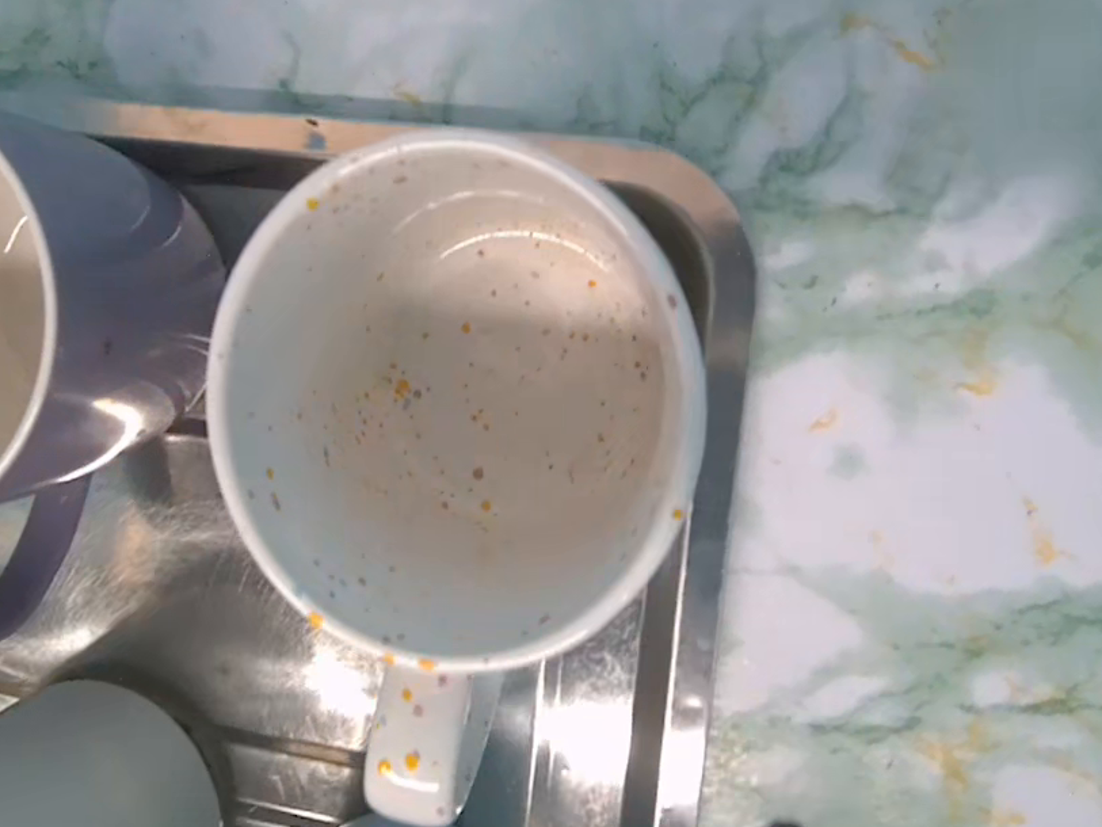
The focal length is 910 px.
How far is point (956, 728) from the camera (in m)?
0.238
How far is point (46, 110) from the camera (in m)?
0.264
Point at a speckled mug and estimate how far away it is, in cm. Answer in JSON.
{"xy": [453, 382], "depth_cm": 25.2}
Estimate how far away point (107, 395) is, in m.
0.205
